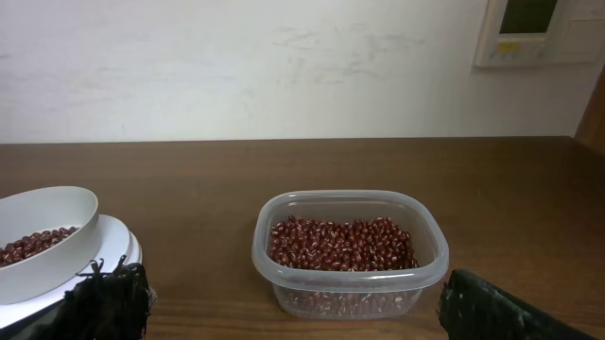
Is the round white bowl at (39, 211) leftwards compared to the claw? True or false? Answer: true
Forward gap along the gripper's axis between gripper tips and the round white bowl? Reply in plain English. Answer: Approx. 19.2 centimetres.
